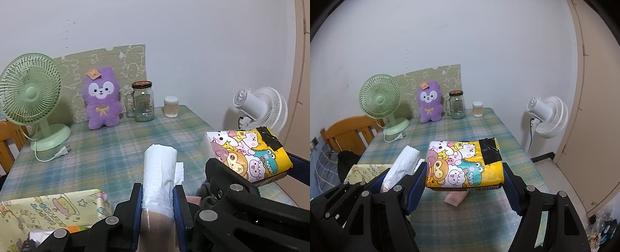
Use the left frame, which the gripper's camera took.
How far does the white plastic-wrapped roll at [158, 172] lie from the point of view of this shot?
Roughly 11.3 cm
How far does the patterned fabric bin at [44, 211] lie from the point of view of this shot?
Roughly 20.1 cm
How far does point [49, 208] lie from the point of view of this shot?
Roughly 20.2 cm
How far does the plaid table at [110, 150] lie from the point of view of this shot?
Roughly 47.1 cm
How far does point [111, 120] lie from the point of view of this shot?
Roughly 59.1 cm
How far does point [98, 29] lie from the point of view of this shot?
Roughly 53.5 cm
